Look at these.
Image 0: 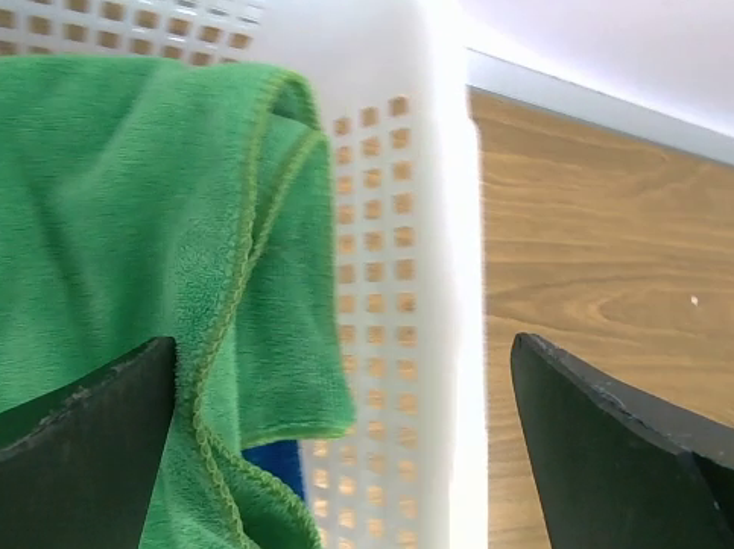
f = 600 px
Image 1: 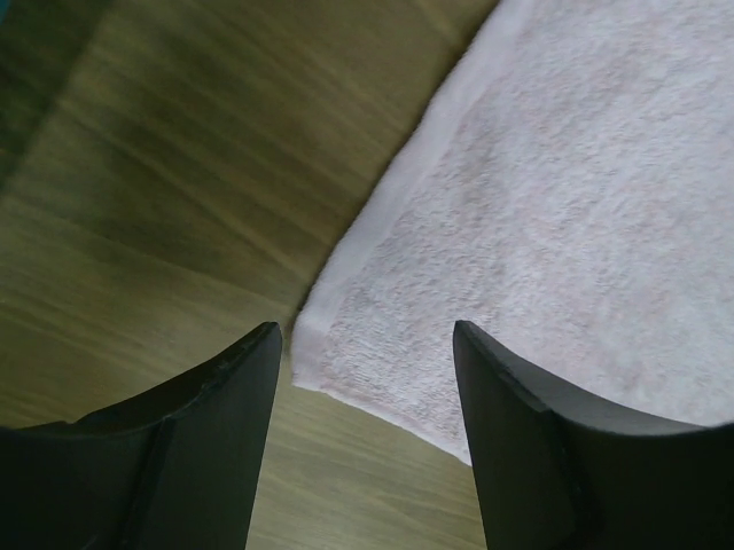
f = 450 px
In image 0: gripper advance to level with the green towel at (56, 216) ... 3cm
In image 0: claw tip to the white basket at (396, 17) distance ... 10cm
